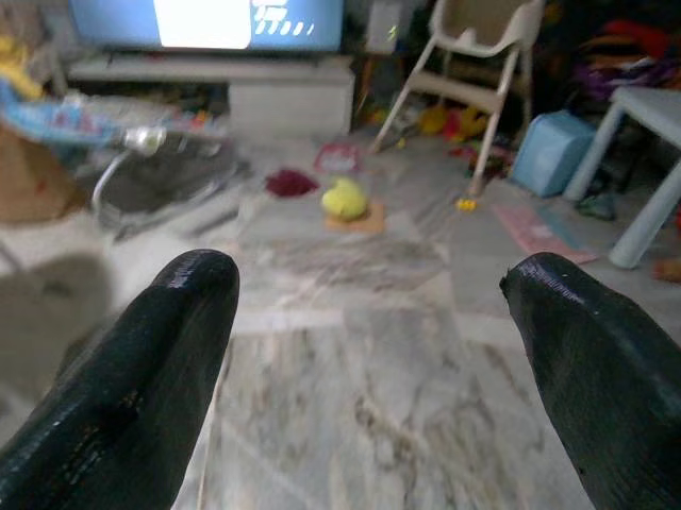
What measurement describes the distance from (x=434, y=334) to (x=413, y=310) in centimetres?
9.4

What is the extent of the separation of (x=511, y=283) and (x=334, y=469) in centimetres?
88.1

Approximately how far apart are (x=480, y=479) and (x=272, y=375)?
0.498 metres

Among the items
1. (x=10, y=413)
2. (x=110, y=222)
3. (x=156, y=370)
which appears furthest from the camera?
(x=110, y=222)

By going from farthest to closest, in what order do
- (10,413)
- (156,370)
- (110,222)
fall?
(110,222), (10,413), (156,370)

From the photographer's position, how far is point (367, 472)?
86.7 cm

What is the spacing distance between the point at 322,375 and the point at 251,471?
0.862 feet

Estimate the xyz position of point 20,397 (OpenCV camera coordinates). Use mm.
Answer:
(-643, 293, 861)

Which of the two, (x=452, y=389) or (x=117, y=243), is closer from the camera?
(x=452, y=389)

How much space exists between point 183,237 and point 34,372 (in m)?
0.560

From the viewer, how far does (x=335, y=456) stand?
2.904 feet

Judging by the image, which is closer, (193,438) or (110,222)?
(193,438)

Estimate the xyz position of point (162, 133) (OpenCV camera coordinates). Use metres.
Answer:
(-0.554, -0.365, 1.326)

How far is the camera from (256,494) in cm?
81.9

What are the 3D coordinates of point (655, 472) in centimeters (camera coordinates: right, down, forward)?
(4.5, 3.1, 6.1)

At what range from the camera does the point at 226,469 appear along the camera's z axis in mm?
849

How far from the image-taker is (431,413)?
3.202 ft

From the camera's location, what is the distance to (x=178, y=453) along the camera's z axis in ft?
0.233

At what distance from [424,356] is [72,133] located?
121.3cm

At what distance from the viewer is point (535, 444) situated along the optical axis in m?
0.943

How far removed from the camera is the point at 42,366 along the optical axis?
0.987m

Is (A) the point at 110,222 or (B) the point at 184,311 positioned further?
(A) the point at 110,222

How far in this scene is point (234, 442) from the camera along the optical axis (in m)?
0.890
